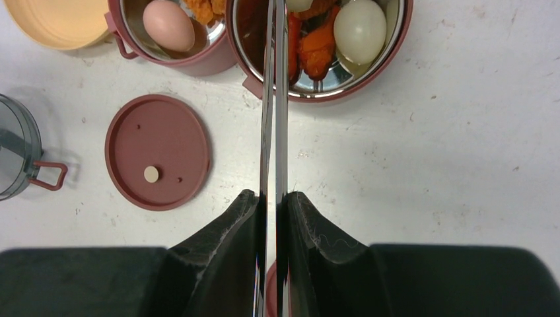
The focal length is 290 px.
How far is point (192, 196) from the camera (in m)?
0.357
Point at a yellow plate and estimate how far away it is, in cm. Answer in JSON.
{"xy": [63, 23], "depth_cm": 37.4}
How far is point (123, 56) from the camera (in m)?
0.339
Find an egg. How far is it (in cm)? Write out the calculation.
Location: (360, 23)
Edge pixels: (333, 32), (386, 32)
Span in pixels = 386 - 333 = 53 px
True span: about 4.8 cm
Depth = focal length * true span / span in pixels = 290 * 4.8 / 53 = 26.3 cm
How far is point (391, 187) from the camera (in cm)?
31.0
